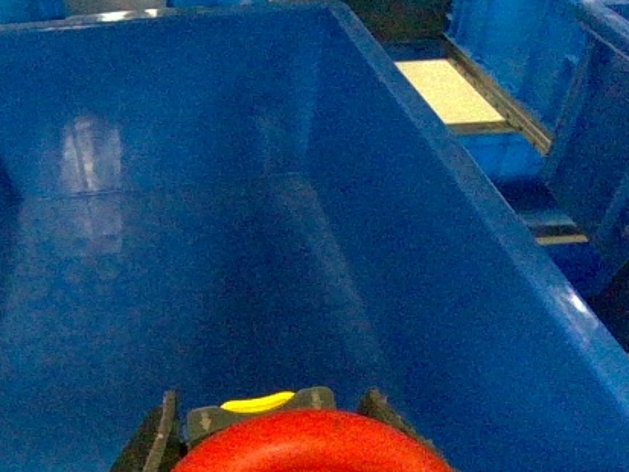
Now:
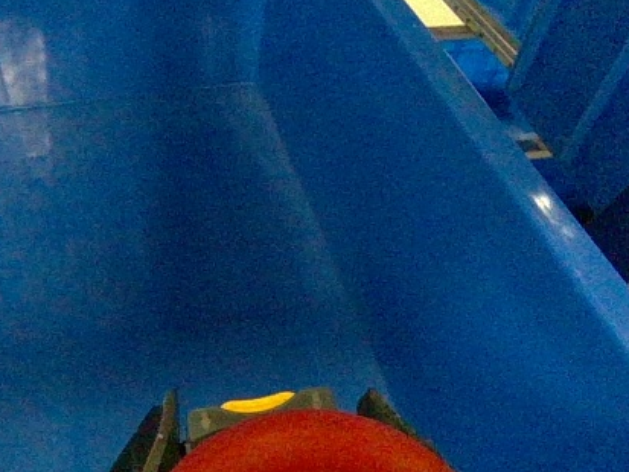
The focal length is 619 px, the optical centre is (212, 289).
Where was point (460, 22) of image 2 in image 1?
[501, 117]
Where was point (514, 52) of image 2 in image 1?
[549, 144]
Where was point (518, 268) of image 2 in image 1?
[519, 325]
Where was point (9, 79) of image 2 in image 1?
[89, 169]
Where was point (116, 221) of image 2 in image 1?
[177, 291]
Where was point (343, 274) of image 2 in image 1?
[380, 341]
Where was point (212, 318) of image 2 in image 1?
[259, 378]
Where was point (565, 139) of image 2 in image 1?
[596, 224]
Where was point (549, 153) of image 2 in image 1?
[584, 237]
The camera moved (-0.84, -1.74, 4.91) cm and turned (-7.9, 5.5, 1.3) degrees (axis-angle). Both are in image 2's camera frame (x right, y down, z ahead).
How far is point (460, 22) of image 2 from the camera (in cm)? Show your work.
Same point in image 1: (501, 117)
Lens distortion: small
Corrected for the turn = (501, 117) rotated by (7.9, -5.5, -1.3) degrees = (439, 24)
Shift in x = 439 − 460 = -21 px
Pixels from centre = 439 − 212 = 227 px
Depth = (focal length × move right − pixels from centre × move ahead) ÷ shift = (619 × (-0.84) − 227 × 4.91) ÷ (-21) = (-519.96 − 1114.57) ÷ (-21) = -1634.53 ÷ (-21) = 77.8 cm
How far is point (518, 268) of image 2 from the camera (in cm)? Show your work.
Same point in image 1: (519, 325)
Lens distortion: small
Corrected for the turn = (519, 325) rotated by (7.9, -5.5, -1.3) degrees = (448, 234)
Shift in x = 448 − 518 = -70 px
Pixels from centre = 448 − 212 = 236 px
Depth = (focal length × move right − pixels from centre × move ahead) ÷ shift = (619 × (-0.84) − 236 × 4.91) ÷ (-70) = (-519.96 − 1158.76) ÷ (-70) = -1678.72 ÷ (-70) = 24.0 cm
